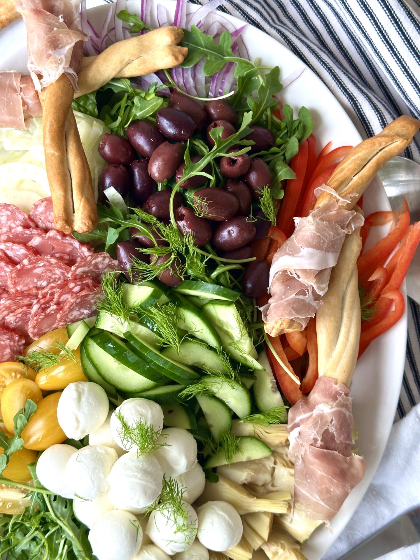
(1) What's your best estimate of how long the prosciutto slice seen at 324,448 is in cm?
Solution: 7.7 centimeters
(2) The mozzarella ball seen at 82,409 width in cm?
Solution: 3.2 centimeters
(3) how wide the prosciutto slice seen at 324,448 is in cm?
Solution: 3.9 centimeters
(4) What is the direct line distance between the salami slice seen at 60,247 and the mozzarella ball seen at 82,409 in cm?
Solution: 10.1 centimeters
(5) If I'm looking through this camera, how far away is the salami slice seen at 60,247 in cm?
Solution: 36.3 centimeters
(6) Distance between the breadstick seen at 141,65 and the prosciutto slice seen at 324,448 please
(in cm)
Solution: 24.6 centimeters
